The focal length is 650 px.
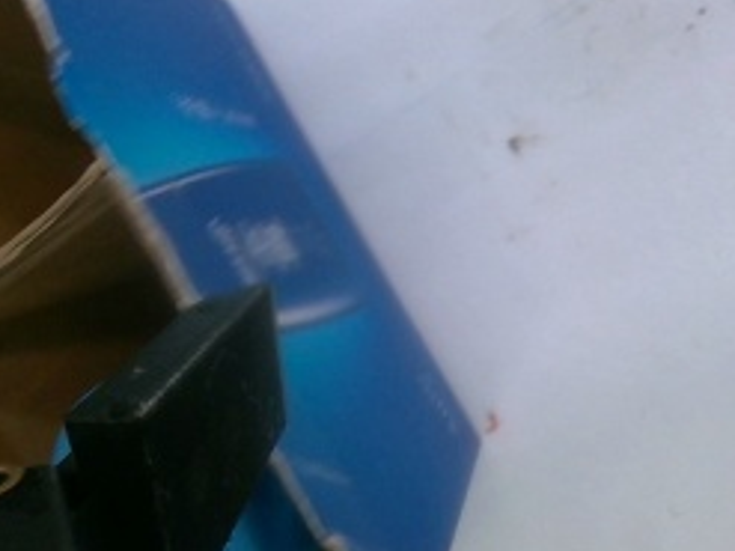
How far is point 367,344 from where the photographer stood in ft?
0.837

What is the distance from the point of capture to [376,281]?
30.1cm

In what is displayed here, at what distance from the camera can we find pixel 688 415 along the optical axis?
11.37 inches

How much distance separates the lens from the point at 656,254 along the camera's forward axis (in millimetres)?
282

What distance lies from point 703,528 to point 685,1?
24.8 centimetres

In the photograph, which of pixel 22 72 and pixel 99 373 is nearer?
pixel 99 373

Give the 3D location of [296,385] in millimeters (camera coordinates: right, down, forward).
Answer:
(-20, 32, 192)

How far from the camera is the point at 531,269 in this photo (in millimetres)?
298

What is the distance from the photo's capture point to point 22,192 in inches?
11.11

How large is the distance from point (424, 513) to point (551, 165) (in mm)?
163

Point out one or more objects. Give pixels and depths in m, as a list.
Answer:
- box (325, 376): 0.210 m

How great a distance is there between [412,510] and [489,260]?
13.0cm

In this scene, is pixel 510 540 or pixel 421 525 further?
pixel 510 540

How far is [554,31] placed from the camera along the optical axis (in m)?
0.281

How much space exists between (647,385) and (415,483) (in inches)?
5.29

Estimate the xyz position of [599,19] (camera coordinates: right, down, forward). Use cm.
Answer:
(10.2, -11.2, 27.5)

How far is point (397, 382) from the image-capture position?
0.262 m

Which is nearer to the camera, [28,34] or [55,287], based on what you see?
[55,287]
